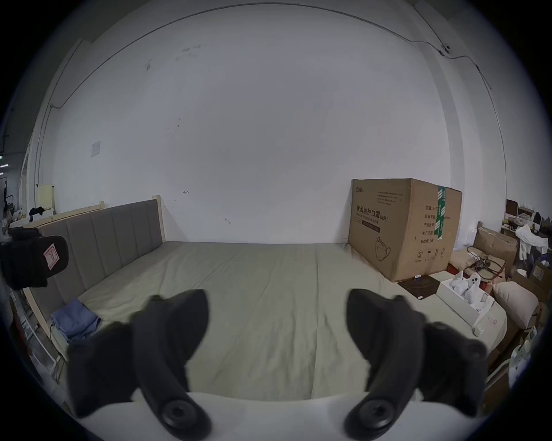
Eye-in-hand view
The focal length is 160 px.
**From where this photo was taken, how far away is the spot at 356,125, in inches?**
Looks like 40.3 in.

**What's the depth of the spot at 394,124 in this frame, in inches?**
Close to 39.3 in.

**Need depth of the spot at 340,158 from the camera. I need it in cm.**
109.0 cm from the camera.

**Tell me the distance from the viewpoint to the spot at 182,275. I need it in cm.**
The camera is 68.4 cm from the spot at 182,275.

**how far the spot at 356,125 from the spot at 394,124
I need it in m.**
approx 0.409 m

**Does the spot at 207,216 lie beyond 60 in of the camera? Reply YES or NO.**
NO.

